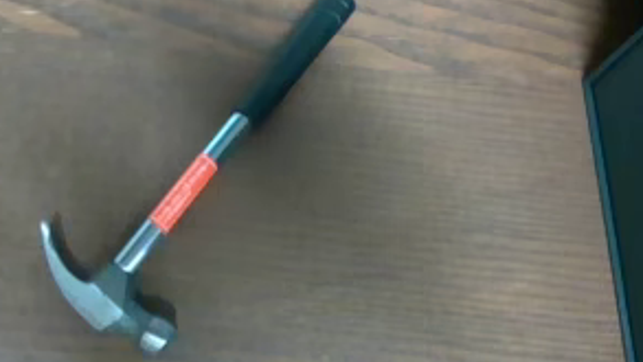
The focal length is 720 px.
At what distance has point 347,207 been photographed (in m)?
0.304

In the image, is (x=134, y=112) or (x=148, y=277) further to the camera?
(x=134, y=112)

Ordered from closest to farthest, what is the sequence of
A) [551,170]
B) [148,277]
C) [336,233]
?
[148,277] → [336,233] → [551,170]

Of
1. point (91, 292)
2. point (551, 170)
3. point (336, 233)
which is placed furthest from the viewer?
point (551, 170)

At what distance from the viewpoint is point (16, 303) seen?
26.4 centimetres

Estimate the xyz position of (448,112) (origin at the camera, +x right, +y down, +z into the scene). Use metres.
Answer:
(0.058, -0.031, 0.329)

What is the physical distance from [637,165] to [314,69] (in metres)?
0.144

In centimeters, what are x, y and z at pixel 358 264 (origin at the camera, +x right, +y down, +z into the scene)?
(1.5, 3.4, 29.6)

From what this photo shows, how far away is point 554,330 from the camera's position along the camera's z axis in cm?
30.3

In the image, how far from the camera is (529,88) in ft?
1.123

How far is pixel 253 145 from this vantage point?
12.02 inches

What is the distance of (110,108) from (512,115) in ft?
0.595

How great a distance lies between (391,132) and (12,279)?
0.169 metres

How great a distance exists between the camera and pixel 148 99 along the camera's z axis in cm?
30.3

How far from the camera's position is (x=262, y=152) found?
305 millimetres

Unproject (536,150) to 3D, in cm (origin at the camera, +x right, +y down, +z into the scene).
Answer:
(9.8, -1.4, 33.2)

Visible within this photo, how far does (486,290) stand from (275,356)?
0.094 m

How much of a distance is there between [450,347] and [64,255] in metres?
0.158

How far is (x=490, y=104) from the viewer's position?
33.5cm

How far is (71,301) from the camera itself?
25.9 cm

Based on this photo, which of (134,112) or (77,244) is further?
(134,112)

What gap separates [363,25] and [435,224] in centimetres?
10.0

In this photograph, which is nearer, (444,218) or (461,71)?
(444,218)
